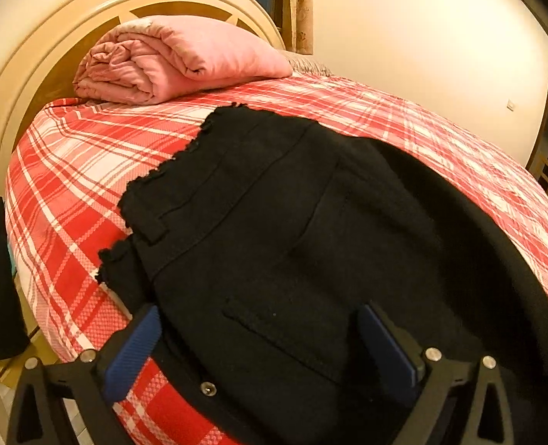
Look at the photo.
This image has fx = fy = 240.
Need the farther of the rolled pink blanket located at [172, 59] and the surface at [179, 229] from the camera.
The rolled pink blanket located at [172, 59]
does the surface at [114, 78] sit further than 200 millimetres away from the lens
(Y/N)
Y
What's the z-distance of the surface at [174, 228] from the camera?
112 millimetres
